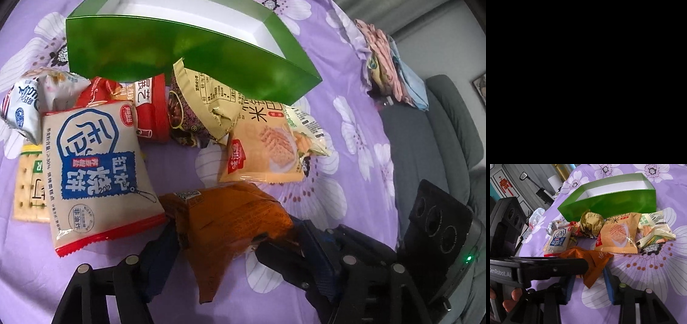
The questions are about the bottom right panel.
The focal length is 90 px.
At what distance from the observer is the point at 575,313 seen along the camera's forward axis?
0.111 metres

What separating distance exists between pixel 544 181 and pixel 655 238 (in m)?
1.743

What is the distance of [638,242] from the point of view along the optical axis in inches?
5.00

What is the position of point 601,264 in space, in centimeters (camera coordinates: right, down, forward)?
(1.9, 2.9, 12.5)

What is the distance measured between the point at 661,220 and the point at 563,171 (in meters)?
1.358

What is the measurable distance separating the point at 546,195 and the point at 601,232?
144.4cm

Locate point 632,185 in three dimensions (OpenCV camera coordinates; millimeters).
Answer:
(169, -230, 264)

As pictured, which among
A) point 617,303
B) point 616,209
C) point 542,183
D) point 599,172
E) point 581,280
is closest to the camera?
point 617,303

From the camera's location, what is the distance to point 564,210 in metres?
0.248

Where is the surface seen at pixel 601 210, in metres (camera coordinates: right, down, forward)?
(0.032, -0.082, 0.208)

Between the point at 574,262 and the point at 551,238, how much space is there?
16.2 cm

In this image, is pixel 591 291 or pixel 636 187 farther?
pixel 636 187

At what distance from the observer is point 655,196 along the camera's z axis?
0.119 m

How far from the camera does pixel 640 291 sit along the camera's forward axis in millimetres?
67

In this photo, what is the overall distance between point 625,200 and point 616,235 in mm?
87

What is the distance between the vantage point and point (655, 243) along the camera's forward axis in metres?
0.121

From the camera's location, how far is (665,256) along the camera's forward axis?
4.04 inches

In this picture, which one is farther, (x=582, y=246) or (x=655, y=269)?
(x=582, y=246)

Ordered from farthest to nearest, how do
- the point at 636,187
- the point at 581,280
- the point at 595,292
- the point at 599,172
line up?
the point at 599,172, the point at 636,187, the point at 581,280, the point at 595,292

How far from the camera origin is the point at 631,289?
2.68 inches

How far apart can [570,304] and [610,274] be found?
0.091m

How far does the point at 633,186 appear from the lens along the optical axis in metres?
0.266

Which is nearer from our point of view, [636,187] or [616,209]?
[616,209]
